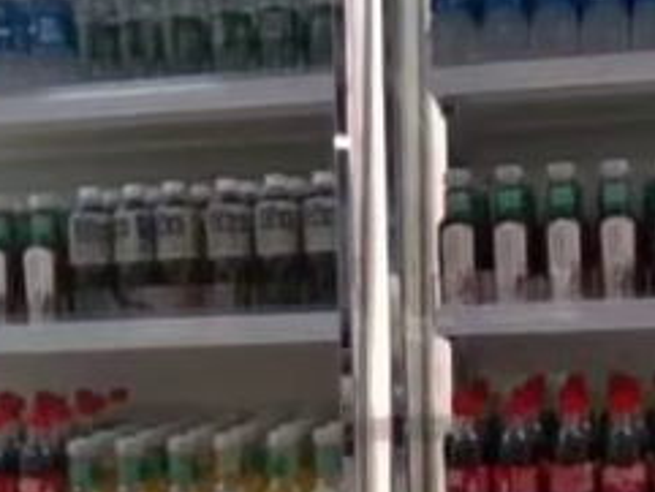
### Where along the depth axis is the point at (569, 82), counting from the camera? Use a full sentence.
Looking through the camera, the point at (569, 82) is about 1.23 meters away.

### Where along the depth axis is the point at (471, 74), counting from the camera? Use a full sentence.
Looking through the camera, the point at (471, 74) is about 1.26 meters away.

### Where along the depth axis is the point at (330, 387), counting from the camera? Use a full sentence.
Looking through the camera, the point at (330, 387) is about 1.62 meters away.

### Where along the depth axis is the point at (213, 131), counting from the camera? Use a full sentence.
Looking through the camera, the point at (213, 131) is about 1.53 meters away.

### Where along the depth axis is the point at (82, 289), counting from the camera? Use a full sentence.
Looking through the camera, the point at (82, 289) is about 1.43 meters away.

